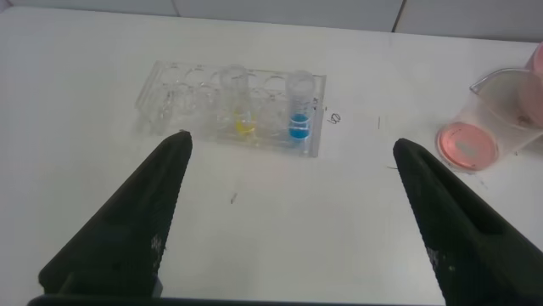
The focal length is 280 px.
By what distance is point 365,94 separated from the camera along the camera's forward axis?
0.420 metres

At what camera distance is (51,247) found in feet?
1.204

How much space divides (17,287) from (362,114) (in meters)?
0.516

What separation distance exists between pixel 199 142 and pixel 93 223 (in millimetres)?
339

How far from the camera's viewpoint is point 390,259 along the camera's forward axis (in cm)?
31.6

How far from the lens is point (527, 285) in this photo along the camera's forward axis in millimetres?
61

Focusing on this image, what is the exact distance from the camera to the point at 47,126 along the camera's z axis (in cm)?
46.4

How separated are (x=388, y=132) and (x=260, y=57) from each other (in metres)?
0.242

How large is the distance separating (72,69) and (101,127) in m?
0.167

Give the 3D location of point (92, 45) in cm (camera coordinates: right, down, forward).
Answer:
(-35.0, -21.9, 54.1)

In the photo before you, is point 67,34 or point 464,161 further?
point 67,34

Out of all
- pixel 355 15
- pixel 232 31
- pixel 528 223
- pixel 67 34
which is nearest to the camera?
pixel 528 223

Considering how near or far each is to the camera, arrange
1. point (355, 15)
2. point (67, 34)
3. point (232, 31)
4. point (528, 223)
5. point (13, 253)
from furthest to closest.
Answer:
point (67, 34) > point (232, 31) > point (355, 15) > point (13, 253) > point (528, 223)

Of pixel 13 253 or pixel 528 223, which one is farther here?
pixel 13 253

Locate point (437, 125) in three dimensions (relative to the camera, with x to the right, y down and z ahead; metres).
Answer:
(0.238, -0.043, 0.387)

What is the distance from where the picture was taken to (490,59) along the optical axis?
1.410 ft

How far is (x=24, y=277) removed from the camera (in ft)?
1.158

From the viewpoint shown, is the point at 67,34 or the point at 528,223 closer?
the point at 528,223

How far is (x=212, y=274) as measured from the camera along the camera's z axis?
0.327m

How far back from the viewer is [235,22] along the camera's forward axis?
1.700 feet

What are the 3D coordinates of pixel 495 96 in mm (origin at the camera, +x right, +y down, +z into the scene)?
(331, -87, 399)

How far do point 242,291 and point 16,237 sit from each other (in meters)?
0.330

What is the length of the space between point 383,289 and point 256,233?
0.512ft
